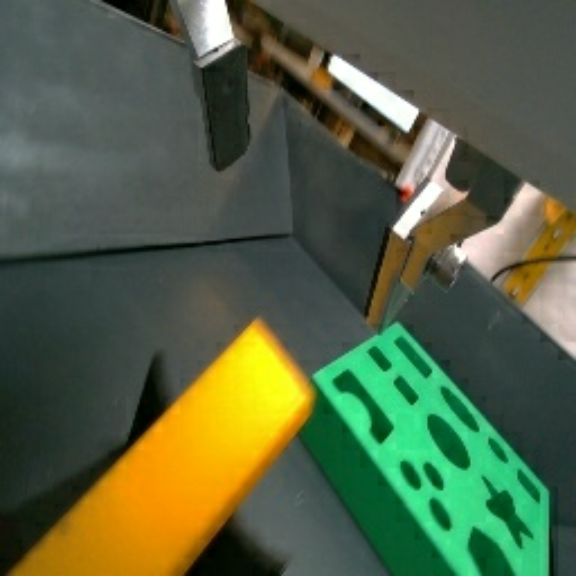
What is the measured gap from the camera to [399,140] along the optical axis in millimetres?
1741

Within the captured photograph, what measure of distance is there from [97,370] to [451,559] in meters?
0.301

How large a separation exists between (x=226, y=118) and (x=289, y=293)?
0.367 m

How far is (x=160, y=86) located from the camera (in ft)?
1.449

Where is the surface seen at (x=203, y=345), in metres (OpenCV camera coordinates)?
(-0.080, 0.044, 0.361)

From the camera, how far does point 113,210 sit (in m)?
0.376

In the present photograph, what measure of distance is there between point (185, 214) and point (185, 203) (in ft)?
0.037

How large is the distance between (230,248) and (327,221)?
19.3 centimetres

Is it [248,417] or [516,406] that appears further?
[516,406]

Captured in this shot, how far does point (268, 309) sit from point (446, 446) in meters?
0.244

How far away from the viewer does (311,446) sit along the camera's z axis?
13.30 inches

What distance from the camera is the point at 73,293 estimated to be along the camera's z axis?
31.8 centimetres

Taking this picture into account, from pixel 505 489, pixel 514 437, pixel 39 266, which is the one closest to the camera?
pixel 39 266

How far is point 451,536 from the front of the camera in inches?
11.20

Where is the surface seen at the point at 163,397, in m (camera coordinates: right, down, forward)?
(-0.074, 0.051, 0.218)

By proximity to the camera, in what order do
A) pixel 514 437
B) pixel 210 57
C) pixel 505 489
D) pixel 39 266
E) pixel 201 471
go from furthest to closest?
pixel 514 437, pixel 505 489, pixel 39 266, pixel 201 471, pixel 210 57

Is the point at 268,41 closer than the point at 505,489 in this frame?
No

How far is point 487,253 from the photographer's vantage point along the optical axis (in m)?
0.572

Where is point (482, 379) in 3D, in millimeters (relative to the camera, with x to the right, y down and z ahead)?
(290, 99, 503)

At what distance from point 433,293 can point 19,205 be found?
1.715 ft

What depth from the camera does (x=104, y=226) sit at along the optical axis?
0.367 metres

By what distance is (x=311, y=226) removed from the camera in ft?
2.076

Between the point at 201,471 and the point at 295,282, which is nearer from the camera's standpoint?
the point at 201,471
